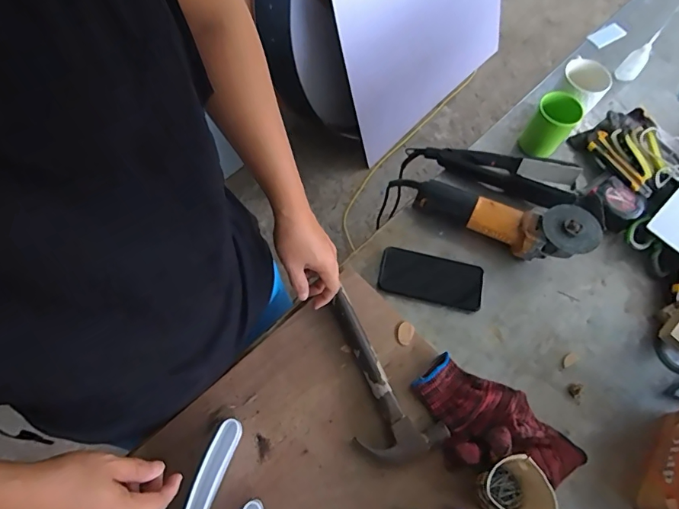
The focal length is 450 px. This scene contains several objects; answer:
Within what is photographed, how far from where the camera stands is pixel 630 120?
875mm

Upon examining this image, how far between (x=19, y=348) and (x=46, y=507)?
0.549 ft

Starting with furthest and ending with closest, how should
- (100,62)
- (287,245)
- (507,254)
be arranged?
(507,254) > (287,245) > (100,62)

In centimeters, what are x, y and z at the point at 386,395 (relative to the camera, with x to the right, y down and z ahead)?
(6.5, 19.4, 62.7)

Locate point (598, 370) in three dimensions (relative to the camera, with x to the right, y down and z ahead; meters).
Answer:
(0.396, 0.178, 0.703)

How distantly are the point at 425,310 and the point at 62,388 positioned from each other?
51.2 centimetres

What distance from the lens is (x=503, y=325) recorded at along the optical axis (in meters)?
0.72

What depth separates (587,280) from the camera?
0.78m

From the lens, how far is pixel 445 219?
0.79 meters

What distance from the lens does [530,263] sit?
0.78m

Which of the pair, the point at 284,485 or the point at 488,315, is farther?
the point at 488,315

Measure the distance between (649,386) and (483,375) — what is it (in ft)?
0.87

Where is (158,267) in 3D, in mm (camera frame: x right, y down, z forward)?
(-143, 11, 357)

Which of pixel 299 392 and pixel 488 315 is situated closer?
pixel 299 392

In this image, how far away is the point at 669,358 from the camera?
721 mm

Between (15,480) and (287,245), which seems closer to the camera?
(15,480)

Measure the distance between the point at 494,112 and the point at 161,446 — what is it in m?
1.76

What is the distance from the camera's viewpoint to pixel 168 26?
0.858 ft

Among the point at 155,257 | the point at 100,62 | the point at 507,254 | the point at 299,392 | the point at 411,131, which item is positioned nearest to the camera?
the point at 100,62

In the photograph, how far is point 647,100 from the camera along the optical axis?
996 mm

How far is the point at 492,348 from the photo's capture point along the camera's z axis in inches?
27.86

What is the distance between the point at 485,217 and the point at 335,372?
1.146 ft

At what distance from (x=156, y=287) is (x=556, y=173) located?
697 millimetres
